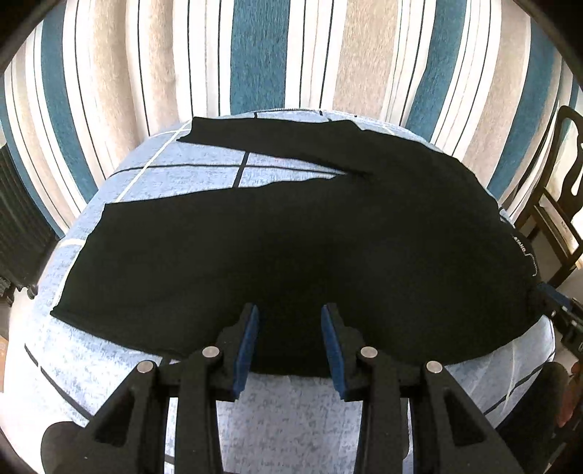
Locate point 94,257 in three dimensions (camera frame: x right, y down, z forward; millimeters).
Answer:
(-183, 8, 155)

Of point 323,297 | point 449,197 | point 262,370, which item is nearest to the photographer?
point 262,370

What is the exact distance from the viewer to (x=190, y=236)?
17.8 centimetres

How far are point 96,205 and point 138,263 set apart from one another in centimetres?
15.4

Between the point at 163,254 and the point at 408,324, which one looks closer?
the point at 408,324

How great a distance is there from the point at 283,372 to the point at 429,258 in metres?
0.15

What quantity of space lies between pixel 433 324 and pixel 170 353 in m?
0.18

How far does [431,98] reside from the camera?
15.25 inches

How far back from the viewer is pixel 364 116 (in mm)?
463

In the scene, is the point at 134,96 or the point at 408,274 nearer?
the point at 408,274

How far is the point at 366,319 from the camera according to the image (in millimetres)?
136

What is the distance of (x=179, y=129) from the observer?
378mm

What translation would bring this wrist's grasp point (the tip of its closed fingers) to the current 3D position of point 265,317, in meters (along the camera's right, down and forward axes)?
(-0.013, 0.007, 0.004)

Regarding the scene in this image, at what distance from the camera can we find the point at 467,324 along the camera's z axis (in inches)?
5.05

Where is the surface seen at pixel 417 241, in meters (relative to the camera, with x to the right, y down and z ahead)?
(0.120, -0.007, 0.182)

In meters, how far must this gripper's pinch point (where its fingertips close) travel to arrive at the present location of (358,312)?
0.05

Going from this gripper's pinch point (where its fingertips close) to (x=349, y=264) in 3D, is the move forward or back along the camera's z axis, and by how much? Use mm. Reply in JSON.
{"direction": "forward", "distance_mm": 34}

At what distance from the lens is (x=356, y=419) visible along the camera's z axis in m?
0.10

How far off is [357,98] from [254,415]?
591mm

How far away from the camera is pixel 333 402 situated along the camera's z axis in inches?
4.11

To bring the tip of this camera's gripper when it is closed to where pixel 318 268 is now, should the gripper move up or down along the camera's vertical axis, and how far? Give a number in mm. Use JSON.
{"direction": "up", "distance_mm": 21}

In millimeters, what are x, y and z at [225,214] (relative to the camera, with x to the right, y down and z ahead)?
(-56, -31, 195)

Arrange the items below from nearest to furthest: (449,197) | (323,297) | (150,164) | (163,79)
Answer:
(323,297) < (449,197) < (150,164) < (163,79)

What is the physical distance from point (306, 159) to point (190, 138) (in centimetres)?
21.5

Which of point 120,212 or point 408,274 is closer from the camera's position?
point 408,274

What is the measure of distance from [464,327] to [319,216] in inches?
6.19

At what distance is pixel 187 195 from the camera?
214 millimetres
